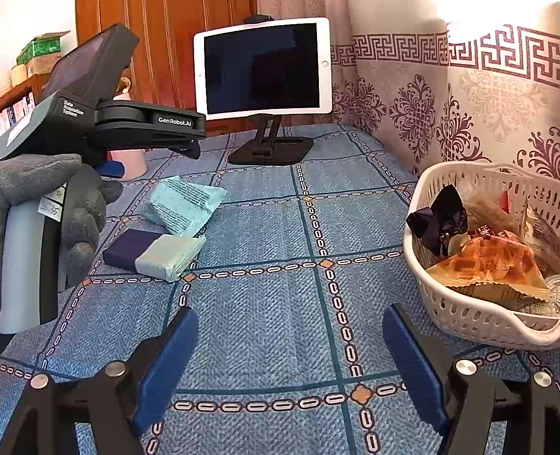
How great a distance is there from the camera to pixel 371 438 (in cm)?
12.4

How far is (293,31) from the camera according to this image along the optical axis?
0.397 meters

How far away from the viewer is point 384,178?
0.392 m

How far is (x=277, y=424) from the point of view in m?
0.140

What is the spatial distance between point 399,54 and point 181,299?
47.6cm

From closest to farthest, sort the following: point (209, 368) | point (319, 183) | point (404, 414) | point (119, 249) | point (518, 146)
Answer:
1. point (404, 414)
2. point (209, 368)
3. point (518, 146)
4. point (119, 249)
5. point (319, 183)

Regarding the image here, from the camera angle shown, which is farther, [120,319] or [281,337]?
[120,319]

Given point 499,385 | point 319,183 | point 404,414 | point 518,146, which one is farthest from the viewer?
point 319,183

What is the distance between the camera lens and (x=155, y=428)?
13.9 centimetres

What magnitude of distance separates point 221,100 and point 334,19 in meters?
0.321

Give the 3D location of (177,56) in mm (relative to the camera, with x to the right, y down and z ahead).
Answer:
(-389, -640, 914)

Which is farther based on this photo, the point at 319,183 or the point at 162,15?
the point at 162,15

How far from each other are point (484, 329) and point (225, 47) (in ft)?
1.700

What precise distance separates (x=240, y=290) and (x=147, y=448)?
0.482 ft

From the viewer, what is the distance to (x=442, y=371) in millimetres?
67

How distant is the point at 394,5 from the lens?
343mm

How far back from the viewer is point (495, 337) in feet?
0.408

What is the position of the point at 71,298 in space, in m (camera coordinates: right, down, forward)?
(-0.220, 0.073, 0.243)

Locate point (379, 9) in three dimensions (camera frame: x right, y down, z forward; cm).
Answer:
(16.3, -36.8, 36.9)

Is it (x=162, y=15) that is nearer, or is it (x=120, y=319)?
(x=120, y=319)

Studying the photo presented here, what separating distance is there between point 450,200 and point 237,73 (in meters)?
0.419

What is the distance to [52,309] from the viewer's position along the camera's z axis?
4.84 inches

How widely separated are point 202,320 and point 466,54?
334 mm
